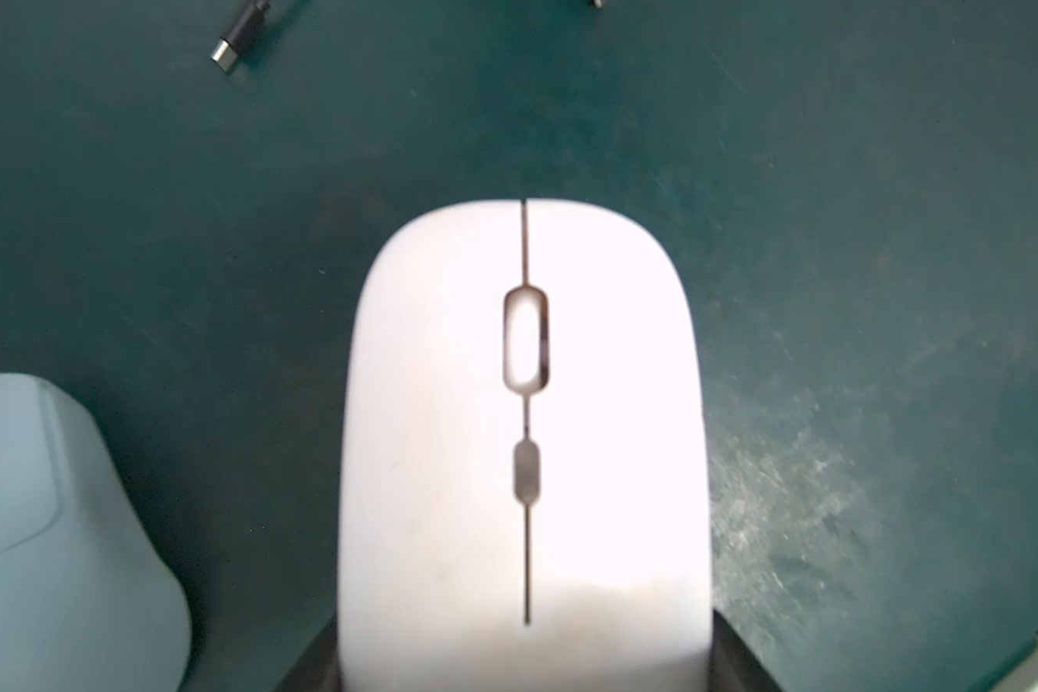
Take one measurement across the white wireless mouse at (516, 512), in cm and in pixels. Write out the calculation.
Real size ≈ 5.6 cm
Edge pixels: (340, 512), (708, 512)
Size in the image = 708 - 340 = 368 px
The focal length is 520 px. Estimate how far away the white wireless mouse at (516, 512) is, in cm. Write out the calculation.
Distance = focal length · real size / size in the image = 520 · 5.6 / 368 = 7.9 cm
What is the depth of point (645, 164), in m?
0.199
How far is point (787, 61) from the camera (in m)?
0.211
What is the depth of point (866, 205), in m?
0.208
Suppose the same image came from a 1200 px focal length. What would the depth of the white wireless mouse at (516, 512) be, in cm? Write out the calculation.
Distance = focal length · real size / size in the image = 1200 · 5.6 / 368 = 18.3 cm
